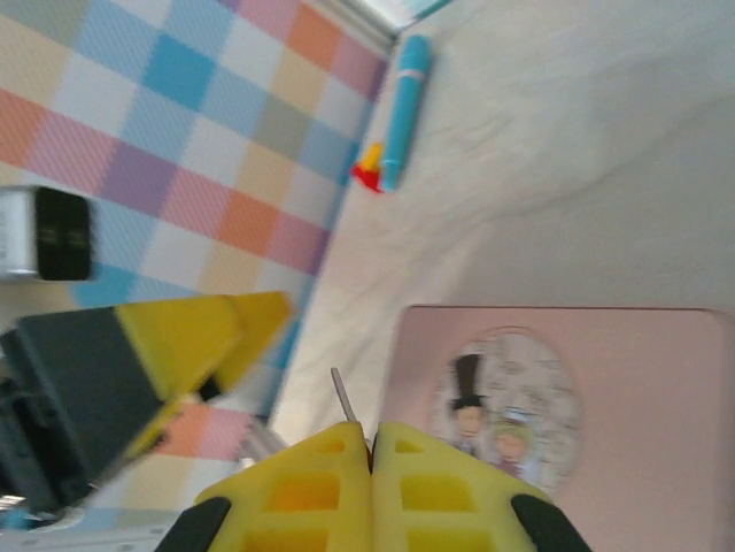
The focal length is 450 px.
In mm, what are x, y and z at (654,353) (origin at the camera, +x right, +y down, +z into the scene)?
(145, 38, 222)

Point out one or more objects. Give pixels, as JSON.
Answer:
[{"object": "key", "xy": [343, 397]}]

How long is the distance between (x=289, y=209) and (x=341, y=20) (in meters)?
0.355

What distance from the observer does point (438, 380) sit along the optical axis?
0.334m

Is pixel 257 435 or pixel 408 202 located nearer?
pixel 408 202

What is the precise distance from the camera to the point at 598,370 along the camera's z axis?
24.1 centimetres

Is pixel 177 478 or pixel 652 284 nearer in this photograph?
pixel 652 284

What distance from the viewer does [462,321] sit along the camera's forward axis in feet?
1.094

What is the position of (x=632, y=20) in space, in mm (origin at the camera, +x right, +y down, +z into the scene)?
(241, -229, 398)

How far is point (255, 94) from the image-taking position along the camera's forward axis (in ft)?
2.414

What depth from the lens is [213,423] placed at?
746mm

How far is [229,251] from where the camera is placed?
0.733m

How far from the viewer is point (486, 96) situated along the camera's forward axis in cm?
53.4

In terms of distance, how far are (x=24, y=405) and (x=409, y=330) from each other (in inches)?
10.82

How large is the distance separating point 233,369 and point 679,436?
0.221 meters

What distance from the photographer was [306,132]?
0.788 meters

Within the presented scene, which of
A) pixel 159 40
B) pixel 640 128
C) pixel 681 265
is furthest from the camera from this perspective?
pixel 159 40

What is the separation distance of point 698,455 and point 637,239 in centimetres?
18.3
